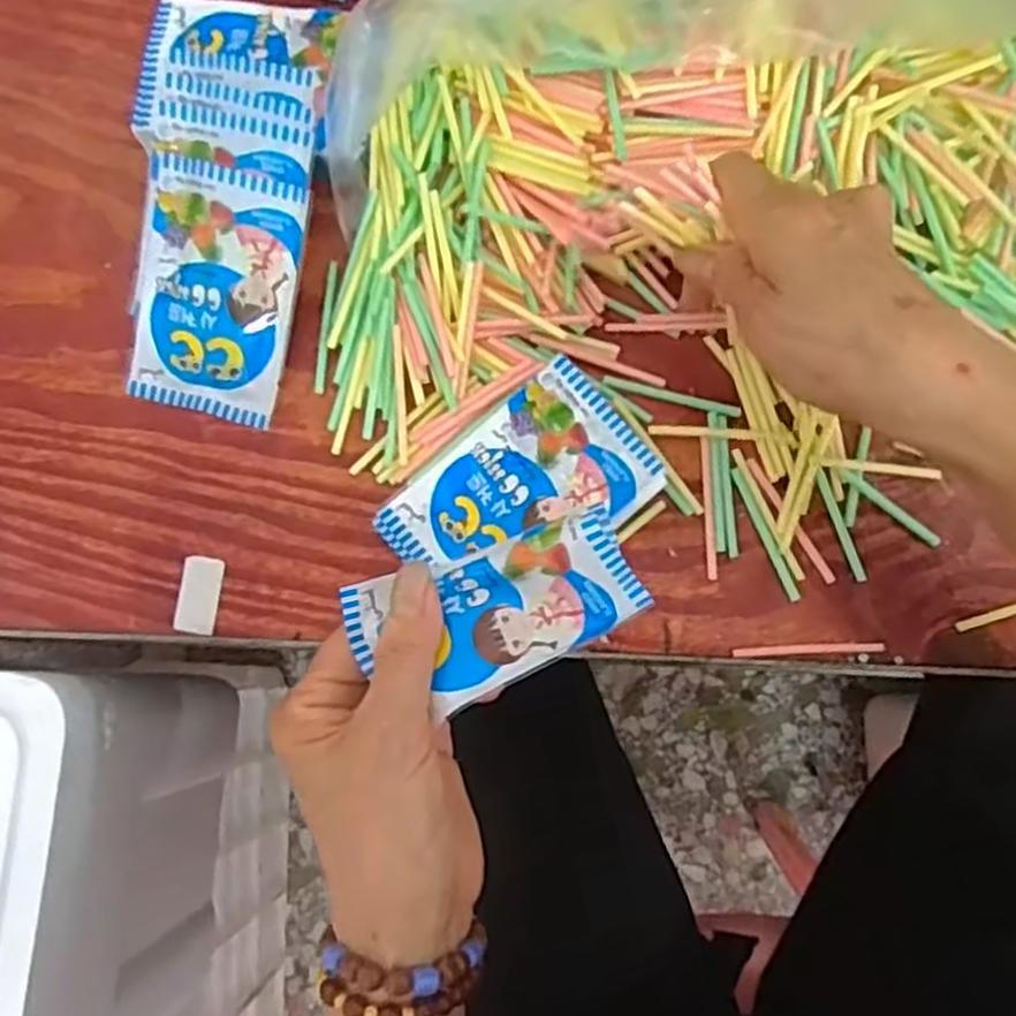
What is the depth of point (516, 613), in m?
0.280
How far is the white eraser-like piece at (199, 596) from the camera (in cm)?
37.3
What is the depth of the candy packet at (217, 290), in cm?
37.6
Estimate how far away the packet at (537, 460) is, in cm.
36.9
